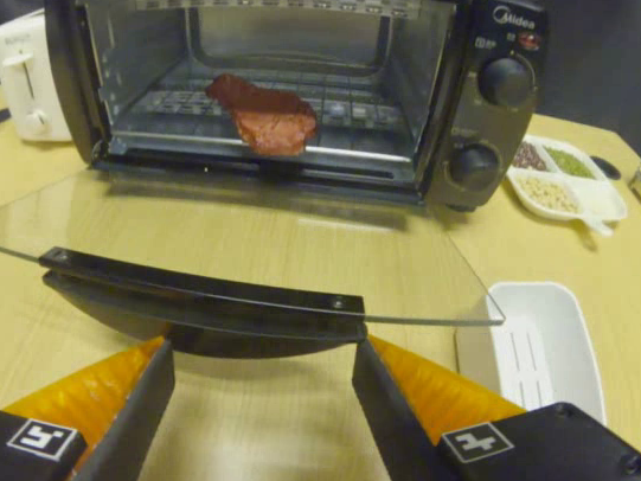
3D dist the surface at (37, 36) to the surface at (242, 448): 0.410 m
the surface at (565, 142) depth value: 0.405 m
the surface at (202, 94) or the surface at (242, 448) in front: the surface at (242, 448)
